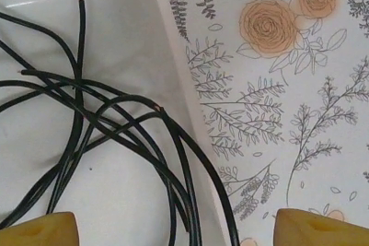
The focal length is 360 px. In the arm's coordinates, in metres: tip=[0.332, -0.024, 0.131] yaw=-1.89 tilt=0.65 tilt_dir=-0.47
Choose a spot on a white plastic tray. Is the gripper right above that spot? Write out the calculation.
White plastic tray: at (168, 47)
Going straight down, the gripper lands at: (153, 196)
Offset right in the picture ≈ 0.004 m
Offset up in the picture ≈ 0.068 m
Picture right, in the arm's axes = (cos(yaw), sin(yaw)) = (cos(-1.89), sin(-1.89)) = (-0.314, -0.949)
Picture up, in the arm's axes = (-sin(yaw), cos(yaw)) = (0.949, -0.314)
Move = offset right · picture right + offset up · picture up = 0.004 · (-0.314, -0.949) + 0.068 · (0.949, -0.314) = (0.063, -0.025) m
Goal = tip + move = (0.332, -0.024) + (0.063, -0.025) = (0.395, -0.049) m
Distance to move = √(0.063² + (-0.025)²) = 0.068 m
Lined up (within 0.02 m)? 0.068 ≥ 0.02, so no
